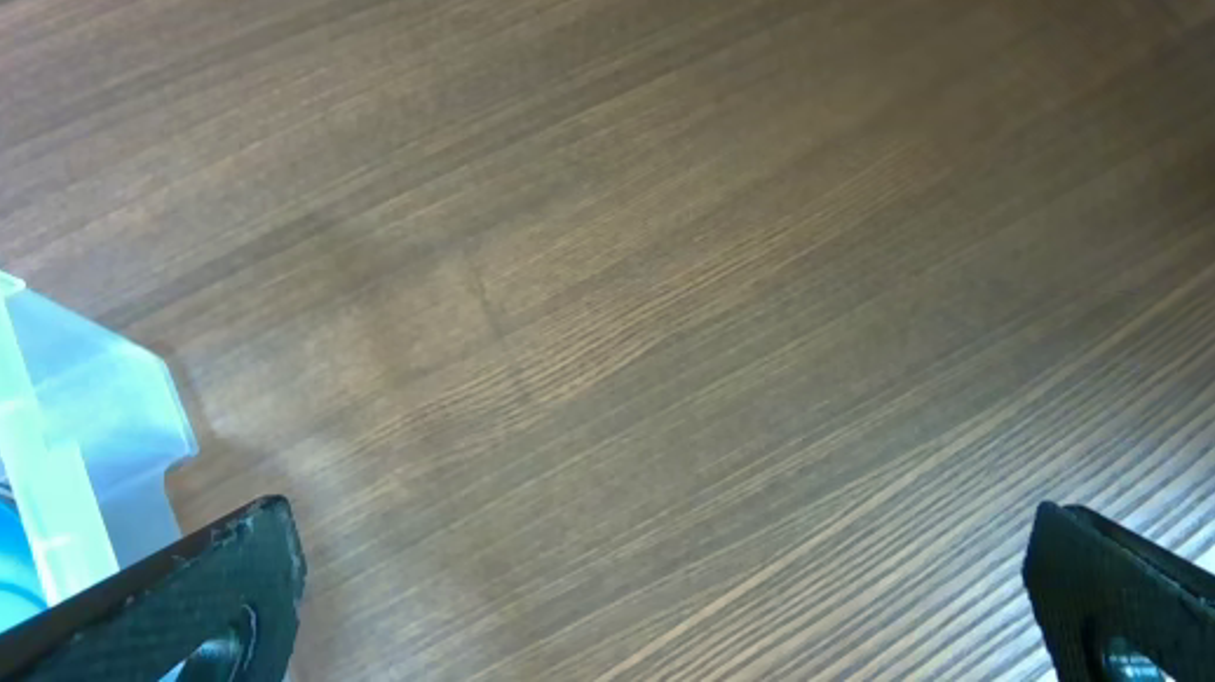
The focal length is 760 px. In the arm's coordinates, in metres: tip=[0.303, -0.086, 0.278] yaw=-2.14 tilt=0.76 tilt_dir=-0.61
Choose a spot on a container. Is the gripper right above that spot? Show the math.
Container: pixel (66, 432)
Spot straight below the gripper: (656, 525)
Offset right in the image: about -0.221 m
Offset up in the image: about 0.030 m
Image right, in the arm's axes = (cos(yaw), sin(yaw)) = (cos(-2.14), sin(-2.14)) = (-0.539, -0.842)
Image up, in the arm's axes = (-sin(yaw), cos(yaw)) = (0.842, -0.539)
Move = offset right * image right + offset up * image up = -0.221 * (-0.539, -0.842) + 0.030 * (0.842, -0.539) = (0.144, 0.170) m
Target = tip + move = (0.303, -0.086) + (0.144, 0.170) = (0.447, 0.084) m
Distance to move = sqrt(0.144^2 + 0.170^2) = 0.223 m
Lined up (within 0.02 m)? 0.223 >= 0.02, so no
